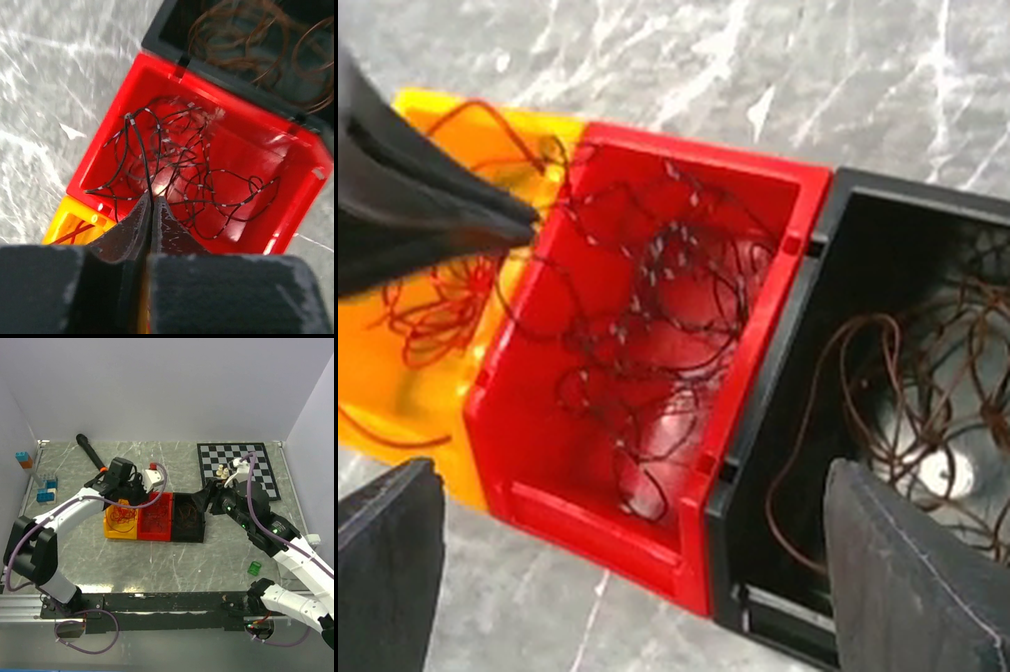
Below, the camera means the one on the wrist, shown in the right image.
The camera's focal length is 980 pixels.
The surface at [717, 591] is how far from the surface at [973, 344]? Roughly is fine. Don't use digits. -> Fifteen centimetres
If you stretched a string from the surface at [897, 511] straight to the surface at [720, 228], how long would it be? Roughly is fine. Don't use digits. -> Thirty-four centimetres
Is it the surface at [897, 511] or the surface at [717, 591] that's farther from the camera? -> The surface at [717, 591]
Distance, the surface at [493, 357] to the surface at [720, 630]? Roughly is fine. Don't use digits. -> Fifteen centimetres
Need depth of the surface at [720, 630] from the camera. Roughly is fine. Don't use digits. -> Forty-two centimetres
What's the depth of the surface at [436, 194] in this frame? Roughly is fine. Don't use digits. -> Thirty-two centimetres
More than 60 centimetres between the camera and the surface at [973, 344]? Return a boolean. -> False
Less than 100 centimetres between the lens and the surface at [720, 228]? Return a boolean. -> True
